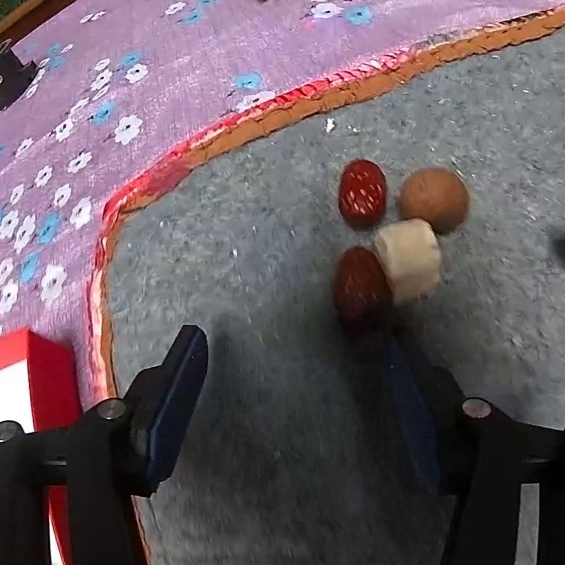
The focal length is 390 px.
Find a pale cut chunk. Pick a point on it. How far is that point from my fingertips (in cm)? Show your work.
Where the fingertips would meet: pixel (291, 334), depth ≈ 13.1 cm
Pale cut chunk: pixel (407, 260), depth ≈ 11.9 cm
Ahead = object depth - fingertip depth = 11.9 - 13.1 = -1.2 cm
Right of the fingertips ≈ 3.6 cm
Down from the fingertips ≈ -2.6 cm
Distance = √(ahead² + right² + down²) = √((-1.2)² + 3.6² + (-2.6)²) = 4.6 cm
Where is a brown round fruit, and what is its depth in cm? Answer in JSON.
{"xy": [433, 200], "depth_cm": 12.6}
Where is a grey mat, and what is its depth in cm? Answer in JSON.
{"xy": [501, 122], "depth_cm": 15.7}
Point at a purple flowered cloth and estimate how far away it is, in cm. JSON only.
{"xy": [185, 28], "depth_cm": 29.4}
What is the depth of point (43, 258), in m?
0.196
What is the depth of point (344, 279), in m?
0.126
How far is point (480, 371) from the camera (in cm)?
11.1
